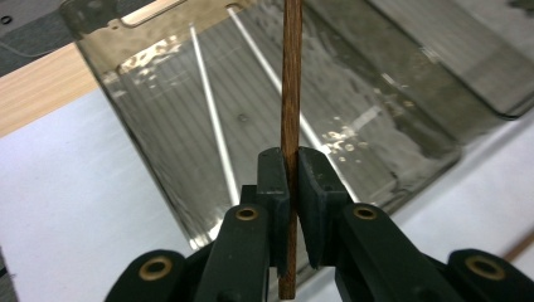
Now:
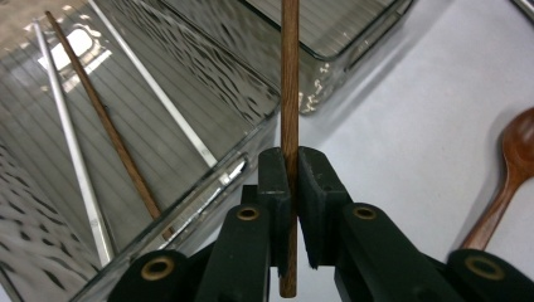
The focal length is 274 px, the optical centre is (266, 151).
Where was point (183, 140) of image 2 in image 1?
hidden
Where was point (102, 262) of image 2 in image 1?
hidden
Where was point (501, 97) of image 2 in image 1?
out of view
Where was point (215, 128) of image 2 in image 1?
[344, 154]
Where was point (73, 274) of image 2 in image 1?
hidden
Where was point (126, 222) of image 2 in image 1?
hidden
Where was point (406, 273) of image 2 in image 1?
on the gripper
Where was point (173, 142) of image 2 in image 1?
hidden
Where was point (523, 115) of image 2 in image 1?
out of view
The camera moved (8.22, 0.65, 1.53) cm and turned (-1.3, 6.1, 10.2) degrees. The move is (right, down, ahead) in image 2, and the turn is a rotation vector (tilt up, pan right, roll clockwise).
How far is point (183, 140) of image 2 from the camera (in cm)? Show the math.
Same point in image 1: hidden, so can't triangulate
Depth by eye: about 22.0 cm
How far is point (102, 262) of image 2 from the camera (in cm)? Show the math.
Same point in image 1: hidden, so can't triangulate
Depth by eye: about 18.8 cm
